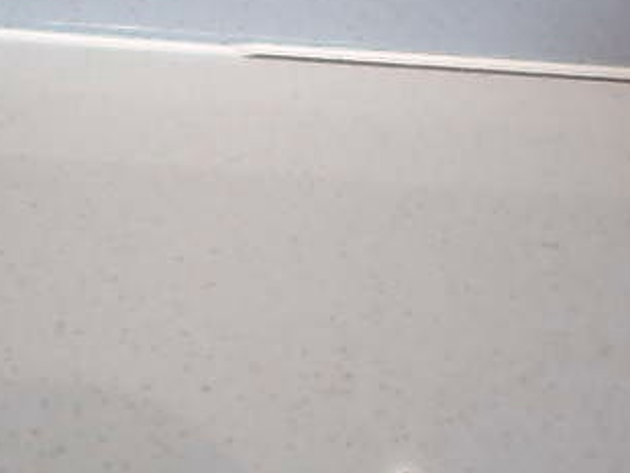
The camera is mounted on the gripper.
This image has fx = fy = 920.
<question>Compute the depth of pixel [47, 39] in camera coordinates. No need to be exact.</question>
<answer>33 centimetres, roughly.</answer>
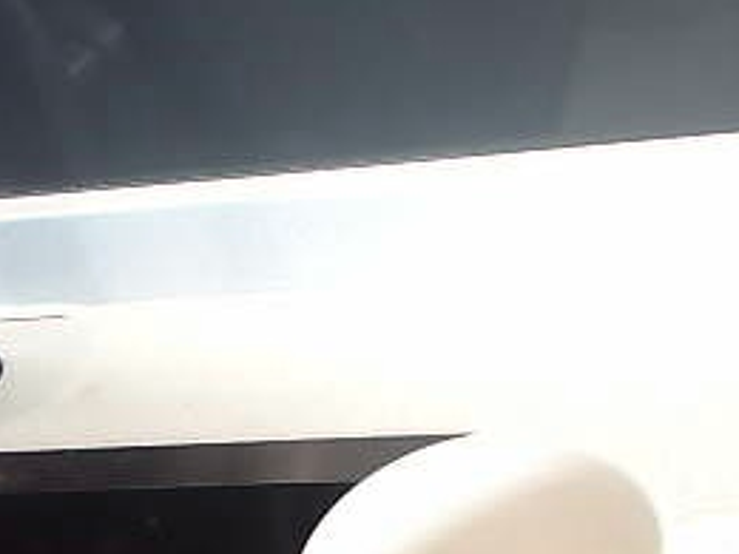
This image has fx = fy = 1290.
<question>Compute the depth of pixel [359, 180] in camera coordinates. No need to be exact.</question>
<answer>55 centimetres, roughly.</answer>
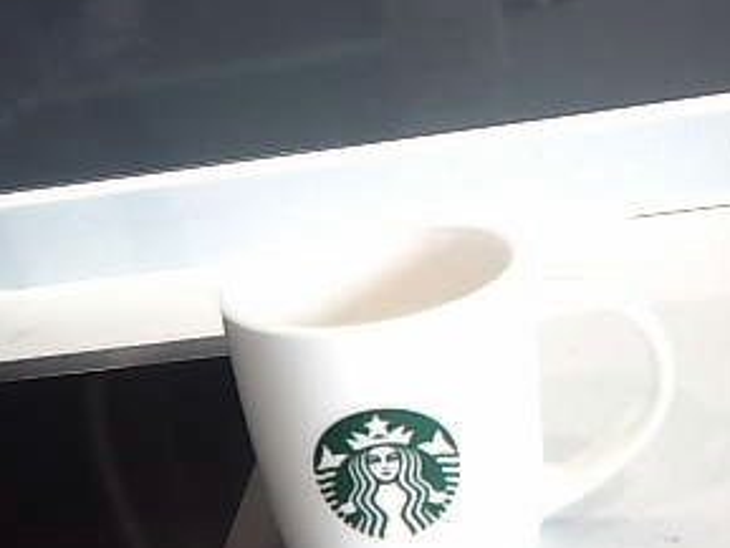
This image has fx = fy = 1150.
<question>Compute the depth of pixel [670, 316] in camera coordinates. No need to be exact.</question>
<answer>48 centimetres, roughly.</answer>
